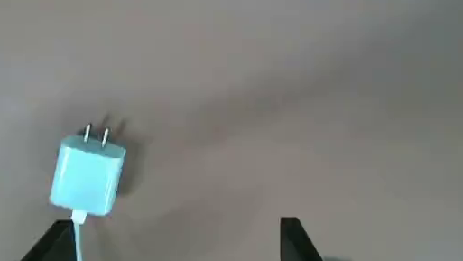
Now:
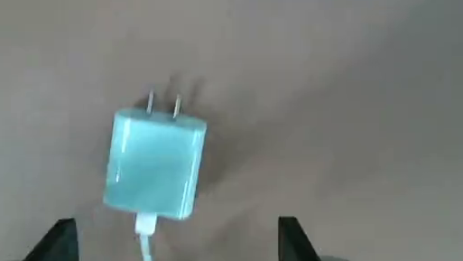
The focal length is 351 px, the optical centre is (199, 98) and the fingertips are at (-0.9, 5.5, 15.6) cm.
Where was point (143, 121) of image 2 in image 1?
[79, 150]
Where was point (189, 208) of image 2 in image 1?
[110, 208]
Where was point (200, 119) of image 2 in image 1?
[122, 147]
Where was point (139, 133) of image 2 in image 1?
[75, 158]
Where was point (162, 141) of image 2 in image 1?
[91, 165]
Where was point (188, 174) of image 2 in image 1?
[108, 187]
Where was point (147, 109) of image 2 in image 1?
[84, 138]
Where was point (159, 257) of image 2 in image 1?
[86, 239]
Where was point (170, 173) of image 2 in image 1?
[96, 185]
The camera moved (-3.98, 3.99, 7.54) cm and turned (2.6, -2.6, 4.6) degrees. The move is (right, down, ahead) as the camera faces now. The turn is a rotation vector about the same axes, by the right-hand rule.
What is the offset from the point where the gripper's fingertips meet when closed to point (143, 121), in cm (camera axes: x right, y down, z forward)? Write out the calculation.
In image 1: (79, 150)
Lens distortion: small
Without the rotation = (79, 150) rotated by (-2.6, 2.6, -4.6) degrees = (101, 174)
Parallax in y = 174 - 121 = 53 px
Pixels from centre = 174 - 98 = 76 px
Depth = (focal length * move down - pixels from centre * move ahead) / parallax = (351 * 3.99 - 76 * 7.54) / 53 = (1400.49 - 573.04) / 53 = 827.45 / 53 = 15.6 cm
Right of the camera = (x - centre x) * depth / focal length = (143 - 199) * 15.6 / 351 = -2.5 cm
Down from the camera = (y - centre y) * depth / focal length = (121 - 98) * 15.6 / 351 = 1.0 cm
Offset = (right, down, depth) - fingertips = (-2.5, 1.0, 15.6) - (-0.9, 5.5, 15.6) = (-1.6, -4.5, 0.0) cm
Would closing now pinch that exact spot? no
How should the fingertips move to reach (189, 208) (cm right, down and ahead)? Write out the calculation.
In image 1: (110, 208)
Lens distortion: small
Without the rotation = (110, 208) rotated by (-2.6, 2.6, -4.6) degrees = (135, 231)
Parallax in x = 135 - 189 = -54 px
Pixels from centre = 135 - 199 = -64 px
Depth = (focal length * move right - pixels from centre * move ahead) / parallax = (351 * (-3.98) - (-64) * 7.54) / (-54) = (-1396.98 - (-482.56)) / (-54) = -914.42 / (-54) = 16.9 cm
Right of the camera = (x - centre x) * depth / focal length = (189 - 199) * 16.9 / 351 = -0.5 cm
Down from the camera = (y - centre y) * depth / focal length = (208 - 98) * 16.9 / 351 = 5.3 cm
Offset = (right, down, depth) - fingertips = (-0.5, 5.3, 16.9) - (-0.9, 5.5, 15.6) = (0.4, -0.2, 1.3) cm
Would closing now pinch that exact spot? maybe
